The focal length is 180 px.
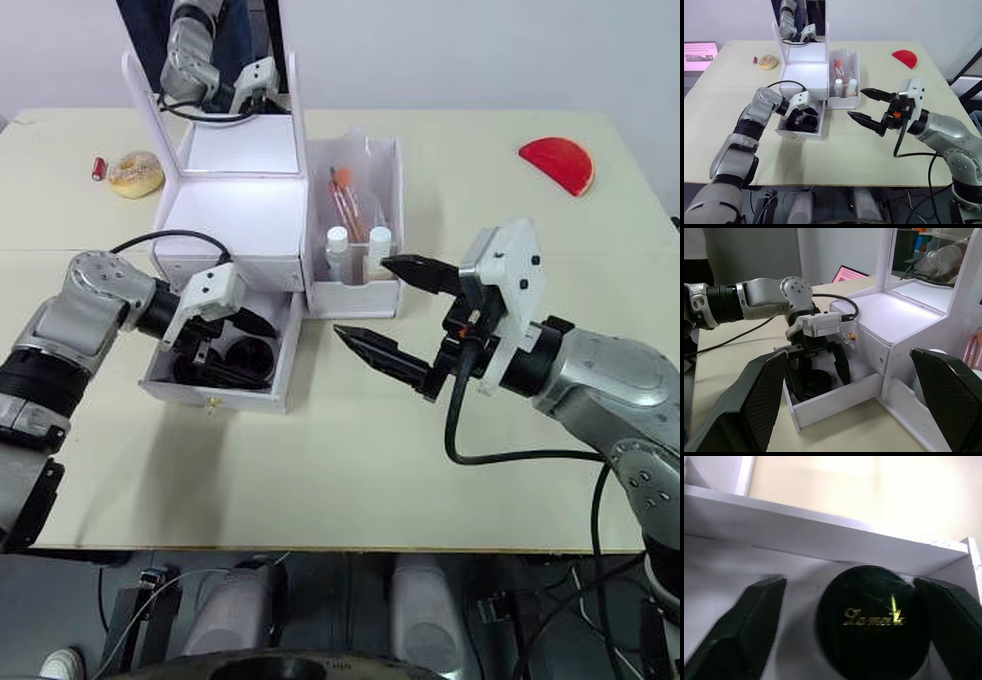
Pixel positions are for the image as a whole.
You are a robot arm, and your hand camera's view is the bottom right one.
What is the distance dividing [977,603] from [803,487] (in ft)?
0.44

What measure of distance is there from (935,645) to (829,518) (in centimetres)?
7.3

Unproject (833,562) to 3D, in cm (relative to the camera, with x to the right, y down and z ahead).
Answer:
(0.0, -0.3, 11.6)

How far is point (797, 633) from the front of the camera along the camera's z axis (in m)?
0.09

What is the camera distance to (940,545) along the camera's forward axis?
0.289 feet

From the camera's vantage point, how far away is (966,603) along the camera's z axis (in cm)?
6.4

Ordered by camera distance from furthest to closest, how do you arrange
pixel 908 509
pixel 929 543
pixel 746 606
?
pixel 908 509 > pixel 929 543 > pixel 746 606

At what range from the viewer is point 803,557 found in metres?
0.11

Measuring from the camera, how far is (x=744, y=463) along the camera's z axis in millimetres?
138

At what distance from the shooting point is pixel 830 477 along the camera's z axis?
0.510ft

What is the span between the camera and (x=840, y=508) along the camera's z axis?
0.14 meters

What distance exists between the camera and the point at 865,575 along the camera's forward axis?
3.29 inches

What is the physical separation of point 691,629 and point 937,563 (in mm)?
132

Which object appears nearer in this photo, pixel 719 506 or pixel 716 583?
pixel 719 506

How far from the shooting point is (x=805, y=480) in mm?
150

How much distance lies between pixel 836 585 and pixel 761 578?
4.7cm

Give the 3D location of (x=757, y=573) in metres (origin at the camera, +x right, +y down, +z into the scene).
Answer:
(-0.042, 0.004, 0.104)

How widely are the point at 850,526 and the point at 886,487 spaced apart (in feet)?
0.33

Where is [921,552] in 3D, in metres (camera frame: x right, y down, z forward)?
(0.046, -0.008, 0.095)

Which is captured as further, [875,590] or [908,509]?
[908,509]

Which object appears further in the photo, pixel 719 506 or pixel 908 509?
pixel 908 509

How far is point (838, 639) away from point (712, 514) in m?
0.08

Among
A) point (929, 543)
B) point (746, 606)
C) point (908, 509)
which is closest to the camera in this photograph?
point (746, 606)
